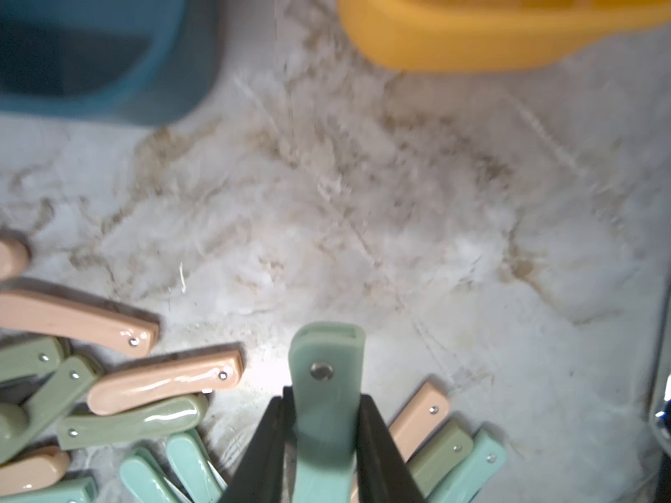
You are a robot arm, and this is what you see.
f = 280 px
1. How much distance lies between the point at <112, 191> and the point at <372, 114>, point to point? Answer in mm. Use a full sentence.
Measured point to point, the point at <112, 191> and the point at <372, 114> are 163 millimeters apart.
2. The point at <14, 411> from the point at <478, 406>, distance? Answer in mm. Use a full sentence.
The estimated distance from the point at <478, 406> to the point at <14, 411> is 296 millimeters.
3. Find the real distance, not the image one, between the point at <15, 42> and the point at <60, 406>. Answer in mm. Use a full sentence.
The Euclidean distance from the point at <15, 42> to the point at <60, 406> measures 202 millimeters.
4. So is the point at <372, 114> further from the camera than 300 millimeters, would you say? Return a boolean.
False
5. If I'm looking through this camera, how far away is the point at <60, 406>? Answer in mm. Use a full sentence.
Measured from the camera, the point at <60, 406> is 170 millimeters away.
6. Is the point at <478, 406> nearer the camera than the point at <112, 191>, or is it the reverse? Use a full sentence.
Of the point at <478, 406> and the point at <112, 191>, nearest the camera position is the point at <112, 191>.
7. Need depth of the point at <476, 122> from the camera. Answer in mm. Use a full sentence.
In camera coordinates, the point at <476, 122> has a depth of 172 millimeters.
